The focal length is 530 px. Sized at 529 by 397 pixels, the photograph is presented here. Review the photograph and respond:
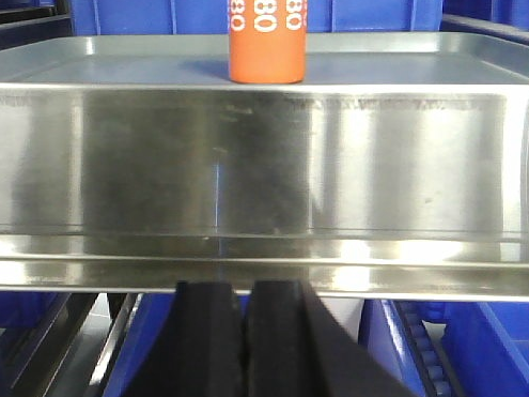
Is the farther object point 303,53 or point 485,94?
point 303,53

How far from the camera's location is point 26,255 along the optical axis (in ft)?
0.806

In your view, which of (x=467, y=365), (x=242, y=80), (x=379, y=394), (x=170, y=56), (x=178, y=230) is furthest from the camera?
(x=467, y=365)

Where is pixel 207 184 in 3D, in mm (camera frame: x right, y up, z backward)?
(-25, 6, -229)

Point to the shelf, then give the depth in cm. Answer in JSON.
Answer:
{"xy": [215, 163], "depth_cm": 22.5}

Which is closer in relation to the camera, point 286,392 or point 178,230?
point 286,392

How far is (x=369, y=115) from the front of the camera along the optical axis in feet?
0.706

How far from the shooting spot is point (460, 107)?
21.5 cm

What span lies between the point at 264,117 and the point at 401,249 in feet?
0.285

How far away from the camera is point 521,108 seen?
216 millimetres

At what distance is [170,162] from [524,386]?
2.052ft

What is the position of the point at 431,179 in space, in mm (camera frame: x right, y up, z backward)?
(70, 8, -227)

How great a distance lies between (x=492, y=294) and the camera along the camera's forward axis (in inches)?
9.96

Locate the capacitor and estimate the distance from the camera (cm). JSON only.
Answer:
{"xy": [265, 9], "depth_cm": 28.5}

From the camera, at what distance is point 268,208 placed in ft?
0.765

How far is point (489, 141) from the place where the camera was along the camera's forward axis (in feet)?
0.725

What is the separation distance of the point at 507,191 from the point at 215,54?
28.6 centimetres

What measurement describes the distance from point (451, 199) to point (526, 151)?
35mm

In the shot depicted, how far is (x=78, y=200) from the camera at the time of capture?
0.233 metres
